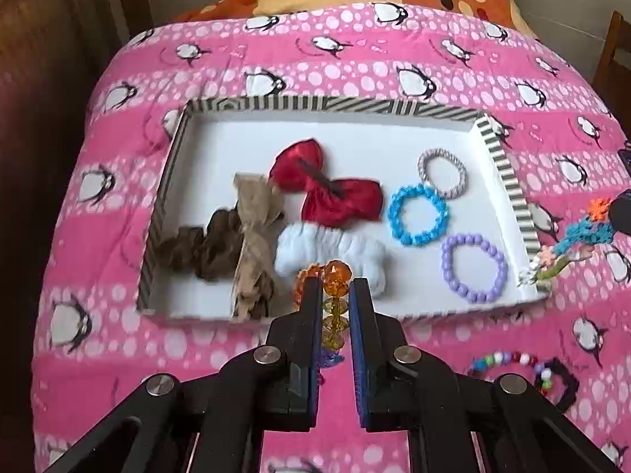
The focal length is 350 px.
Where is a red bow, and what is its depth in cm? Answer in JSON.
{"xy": [332, 203], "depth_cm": 29.5}
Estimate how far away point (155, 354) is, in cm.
22.3
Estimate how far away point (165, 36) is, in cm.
41.9
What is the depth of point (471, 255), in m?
0.295
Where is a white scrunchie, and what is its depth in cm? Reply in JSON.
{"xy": [304, 244], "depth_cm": 24.1}
